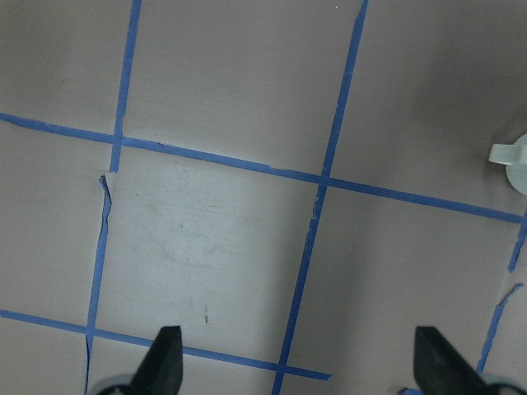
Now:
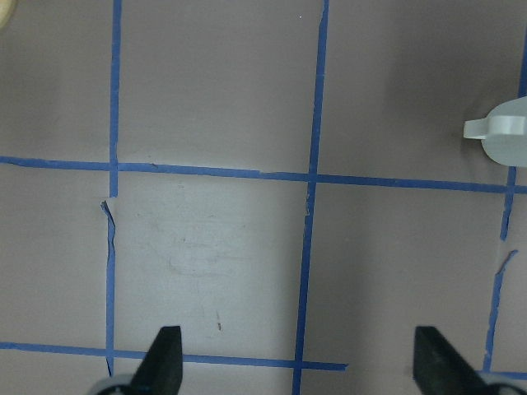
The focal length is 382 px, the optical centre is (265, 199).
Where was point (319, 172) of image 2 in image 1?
[331, 175]
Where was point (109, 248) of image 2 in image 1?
[102, 224]
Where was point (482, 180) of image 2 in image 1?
[499, 207]
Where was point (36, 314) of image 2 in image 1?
[18, 282]
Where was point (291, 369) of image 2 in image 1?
[274, 372]
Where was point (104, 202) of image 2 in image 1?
[102, 176]
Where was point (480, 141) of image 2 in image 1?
[505, 167]
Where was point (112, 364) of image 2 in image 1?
[91, 342]
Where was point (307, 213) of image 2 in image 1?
[313, 216]
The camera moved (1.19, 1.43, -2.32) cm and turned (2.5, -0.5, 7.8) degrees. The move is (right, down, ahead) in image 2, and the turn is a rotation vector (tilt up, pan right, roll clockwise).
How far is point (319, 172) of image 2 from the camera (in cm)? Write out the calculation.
Match in image 1: (331, 175)
Lens distortion: small
Without the rotation = (331, 175) rotated by (-2.5, 0.5, -7.8) degrees = (332, 183)
Disparity in x = 332 - 319 = 13 px
Pixels from centre = 332 - 265 = 67 px
Depth = (focal length * move right - pixels from centre * move ahead) / disparity = (382 * 1.19 - 67 * (-2.32)) / 13 = (454.58 - (-155.44)) / 13 = 610.02 / 13 = 46.9 cm
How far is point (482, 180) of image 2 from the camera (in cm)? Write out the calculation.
Match in image 1: (499, 207)
Lens distortion: small
Without the rotation = (499, 207) rotated by (-2.5, 0.5, -7.8) degrees = (504, 191)
Disparity in x = 504 - 482 = 22 px
Pixels from centre = 504 - 265 = 239 px
Depth = (focal length * move right - pixels from centre * move ahead) / disparity = (382 * 1.19 - 239 * (-2.32)) / 22 = (454.58 - (-554.48)) / 22 = 1009.06 / 22 = 45.9 cm
